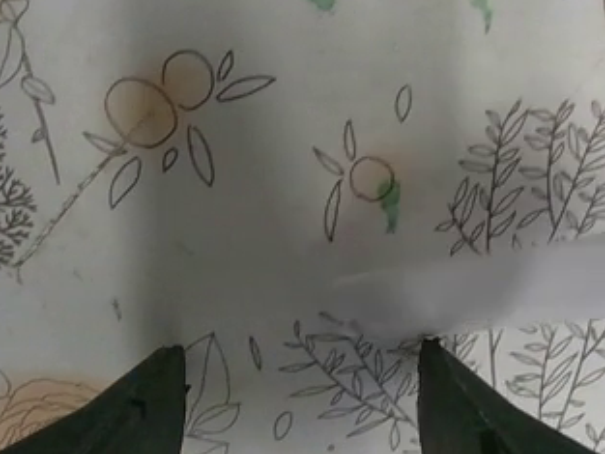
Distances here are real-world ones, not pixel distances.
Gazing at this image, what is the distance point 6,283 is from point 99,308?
0.058 ft

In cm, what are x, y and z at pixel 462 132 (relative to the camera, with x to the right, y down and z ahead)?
(2.8, -1.7, 13.4)

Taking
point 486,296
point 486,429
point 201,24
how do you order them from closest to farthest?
point 486,429
point 201,24
point 486,296

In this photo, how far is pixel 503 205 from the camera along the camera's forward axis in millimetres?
140

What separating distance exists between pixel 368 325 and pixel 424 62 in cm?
5.2

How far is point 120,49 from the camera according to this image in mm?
127

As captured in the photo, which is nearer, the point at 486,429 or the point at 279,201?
the point at 486,429

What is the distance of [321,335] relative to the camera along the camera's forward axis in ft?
0.49

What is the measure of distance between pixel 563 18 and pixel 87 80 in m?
0.08

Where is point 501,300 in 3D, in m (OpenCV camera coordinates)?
(0.039, 0.014, 0.148)

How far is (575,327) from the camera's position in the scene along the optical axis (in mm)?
151

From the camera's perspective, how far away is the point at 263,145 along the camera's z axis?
134 mm

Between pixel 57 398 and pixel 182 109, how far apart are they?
67 mm

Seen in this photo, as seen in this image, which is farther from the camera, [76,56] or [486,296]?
[486,296]

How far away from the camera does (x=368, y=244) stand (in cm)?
14.2

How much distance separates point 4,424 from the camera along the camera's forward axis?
0.16 m

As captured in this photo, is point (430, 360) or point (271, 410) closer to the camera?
point (430, 360)

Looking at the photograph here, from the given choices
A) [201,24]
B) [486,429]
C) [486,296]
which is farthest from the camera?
[486,296]

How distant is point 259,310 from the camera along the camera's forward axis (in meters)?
0.15

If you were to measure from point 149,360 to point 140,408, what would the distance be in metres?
0.03

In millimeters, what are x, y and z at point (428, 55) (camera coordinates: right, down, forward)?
(21, -29, 129)

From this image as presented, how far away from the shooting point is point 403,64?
0.13 meters

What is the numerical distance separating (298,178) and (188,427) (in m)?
0.06
